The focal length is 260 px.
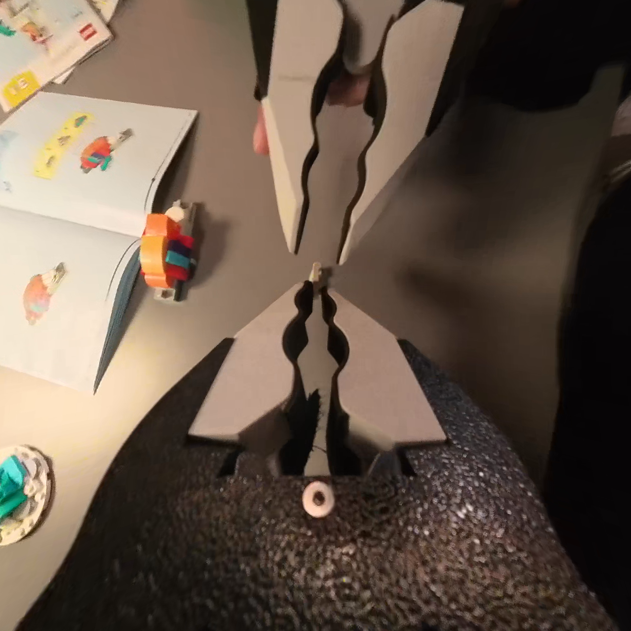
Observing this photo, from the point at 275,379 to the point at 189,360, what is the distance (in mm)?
143

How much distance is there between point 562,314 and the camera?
171 millimetres

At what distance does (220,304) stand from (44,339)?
0.467 ft

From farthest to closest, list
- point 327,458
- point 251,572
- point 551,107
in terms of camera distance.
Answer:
point 551,107 → point 327,458 → point 251,572

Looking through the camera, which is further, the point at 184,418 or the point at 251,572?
the point at 184,418

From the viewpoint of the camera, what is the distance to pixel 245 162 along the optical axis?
0.718 feet

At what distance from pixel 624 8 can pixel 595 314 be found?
0.632ft

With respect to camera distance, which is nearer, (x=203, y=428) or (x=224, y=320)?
(x=203, y=428)

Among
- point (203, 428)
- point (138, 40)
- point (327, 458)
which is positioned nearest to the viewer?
point (203, 428)

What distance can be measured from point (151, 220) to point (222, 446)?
184 mm

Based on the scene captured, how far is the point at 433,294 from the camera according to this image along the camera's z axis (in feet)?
0.601

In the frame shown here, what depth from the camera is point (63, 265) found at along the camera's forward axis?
20.7 centimetres

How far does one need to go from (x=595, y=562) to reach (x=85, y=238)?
15.02 inches

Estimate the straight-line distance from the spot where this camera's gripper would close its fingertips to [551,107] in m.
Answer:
0.226

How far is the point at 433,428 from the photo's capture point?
2.62 inches

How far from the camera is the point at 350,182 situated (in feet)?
0.673

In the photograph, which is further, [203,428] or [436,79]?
[436,79]

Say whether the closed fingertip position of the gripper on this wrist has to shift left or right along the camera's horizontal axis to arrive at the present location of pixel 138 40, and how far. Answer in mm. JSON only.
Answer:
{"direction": "left", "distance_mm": 171}

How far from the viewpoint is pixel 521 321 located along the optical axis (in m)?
0.174

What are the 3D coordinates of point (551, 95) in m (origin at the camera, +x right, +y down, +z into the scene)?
(0.171, -0.160, 0.192)

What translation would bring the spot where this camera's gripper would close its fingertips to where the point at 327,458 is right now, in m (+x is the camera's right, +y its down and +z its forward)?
(0.007, 0.109, 0.021)

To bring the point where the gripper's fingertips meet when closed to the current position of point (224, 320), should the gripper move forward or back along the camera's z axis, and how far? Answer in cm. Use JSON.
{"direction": "forward", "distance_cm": 4.6}

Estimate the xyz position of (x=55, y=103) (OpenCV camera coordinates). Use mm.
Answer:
(-244, -199, 249)

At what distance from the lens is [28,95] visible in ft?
0.843

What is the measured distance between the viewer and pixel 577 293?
16.7cm

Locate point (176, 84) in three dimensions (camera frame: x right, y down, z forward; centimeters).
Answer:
(-12.7, -21.0, 24.1)

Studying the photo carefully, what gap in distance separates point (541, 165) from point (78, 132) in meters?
0.375
